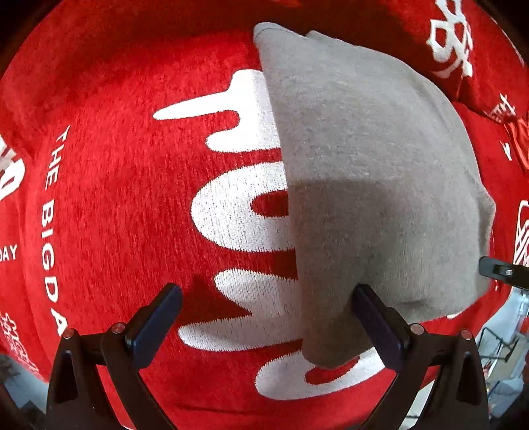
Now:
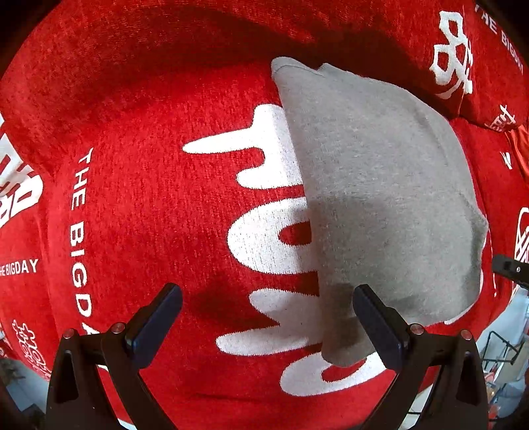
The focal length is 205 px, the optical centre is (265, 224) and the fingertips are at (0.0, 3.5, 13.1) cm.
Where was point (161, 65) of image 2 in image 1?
[140, 35]
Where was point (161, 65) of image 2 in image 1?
[140, 36]
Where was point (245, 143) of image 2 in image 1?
[219, 106]
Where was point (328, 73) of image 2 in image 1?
[315, 39]
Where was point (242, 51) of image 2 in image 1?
[223, 18]
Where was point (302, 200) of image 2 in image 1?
[281, 164]
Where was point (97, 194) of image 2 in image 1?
[68, 170]
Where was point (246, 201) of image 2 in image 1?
[215, 166]
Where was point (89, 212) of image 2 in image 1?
[59, 189]
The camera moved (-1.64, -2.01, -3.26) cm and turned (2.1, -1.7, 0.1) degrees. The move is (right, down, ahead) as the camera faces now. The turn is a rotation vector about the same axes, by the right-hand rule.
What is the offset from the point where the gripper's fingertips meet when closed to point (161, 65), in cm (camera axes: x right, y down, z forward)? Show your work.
Match in image 1: (140, 35)
Lens distortion: too large to triangulate
Depth by eye ~ 16.6 cm
Right of the camera ~ -12.5 cm
Down from the camera ~ -19.2 cm
From the fingertips = (right, down, depth) - fingertips = (-12.5, -19.2, 16.6) - (0.0, 3.5, 13.1) = (-12.5, -22.7, 3.5) cm
Between the fingers? no
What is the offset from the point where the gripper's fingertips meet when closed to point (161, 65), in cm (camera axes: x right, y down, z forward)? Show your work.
Match in image 1: (140, 36)
Lens distortion: too large to triangulate
Depth by eye ~ 16.7 cm
Right of the camera ~ -12.6 cm
Down from the camera ~ -19.3 cm
From the fingertips = (right, down, depth) - fingertips = (-12.6, -19.3, 16.7) - (0.0, 3.5, 13.1) = (-12.6, -22.8, 3.6) cm
Between the fingers? no
